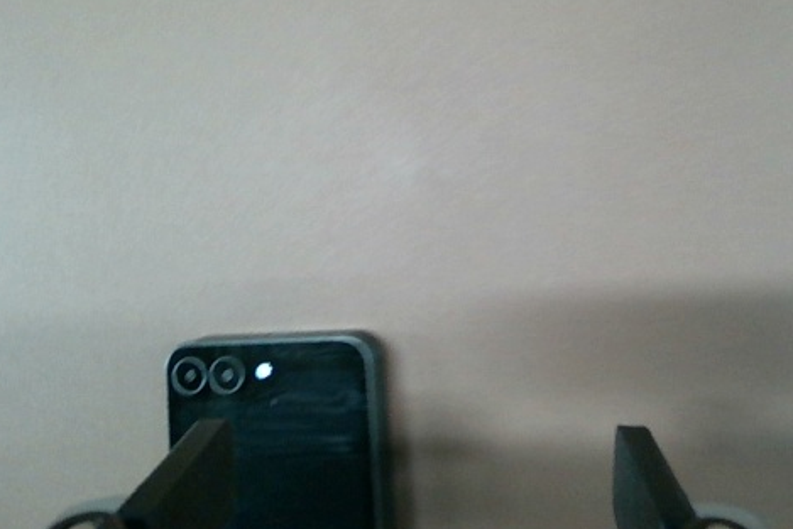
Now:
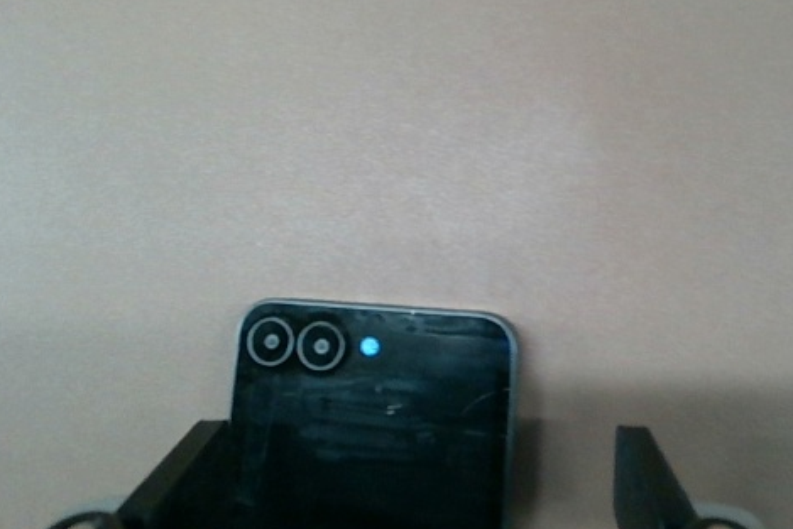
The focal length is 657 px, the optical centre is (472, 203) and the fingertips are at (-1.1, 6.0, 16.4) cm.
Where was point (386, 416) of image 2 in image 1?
[281, 421]
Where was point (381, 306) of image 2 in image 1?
[270, 337]
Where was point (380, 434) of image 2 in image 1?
[278, 435]
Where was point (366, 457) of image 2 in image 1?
[270, 453]
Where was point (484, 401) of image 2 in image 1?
[351, 402]
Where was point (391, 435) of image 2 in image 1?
[286, 435]
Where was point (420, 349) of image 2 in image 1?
[301, 368]
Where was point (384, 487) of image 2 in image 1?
[288, 475]
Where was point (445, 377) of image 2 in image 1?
[321, 387]
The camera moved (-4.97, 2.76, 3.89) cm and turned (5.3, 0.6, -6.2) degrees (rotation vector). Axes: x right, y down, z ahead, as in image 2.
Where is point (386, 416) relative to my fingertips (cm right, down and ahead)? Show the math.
Same point in image 1: (281, 421)
Lens distortion: small
Corrected for the turn = (281, 421) rotated by (-5.3, -0.6, 6.2) degrees = (240, 468)
Shift in x = 240 - 386 = -146 px
Pixels from centre = 240 - 472 = -232 px
Depth = (focal length * move right - pixels from centre * move ahead) / shift = (657 * (-4.97) - (-232) * 3.89) / (-146) = (-3265.29 - (-902.48)) / (-146) = -2362.81 / (-146) = 16.2 cm
Right of the camera = (x - centre x) * depth / focal length = (386 - 472) * 16.2 / 657 = -2.1 cm
Down from the camera = (y - centre y) * depth / focal length = (416 - 203) * 16.2 / 657 = 5.3 cm
From the fingertips = (right, down, depth) - fingertips = (-2.1, 5.3, 16.2) - (-1.1, 6.0, 16.4) = (-1.0, -0.7, -0.2) cm
Between the fingers? yes
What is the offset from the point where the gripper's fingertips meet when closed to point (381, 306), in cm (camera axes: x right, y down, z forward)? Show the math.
Same point in image 1: (270, 337)
Lens distortion: small
Corrected for the turn = (270, 337) rotated by (-5.3, -0.6, 6.2) degrees = (241, 378)
Shift in x = 241 - 381 = -140 px
Pixels from centre = 241 - 472 = -231 px
Depth = (focal length * move right - pixels from centre * move ahead) / shift = (657 * (-4.97) - (-231) * 3.89) / (-140) = (-3265.29 - (-898.59)) / (-140) = -2366.7 / (-140) = 16.9 cm
Right of the camera = (x - centre x) * depth / focal length = (381 - 472) * 16.9 / 657 = -2.3 cm
Down from the camera = (y - centre y) * depth / focal length = (306 - 203) * 16.9 / 657 = 2.6 cm
From the fingertips = (right, down, depth) - fingertips = (-2.3, 2.6, 16.9) - (-1.1, 6.0, 16.4) = (-1.2, -3.4, 0.5) cm
Between the fingers? no
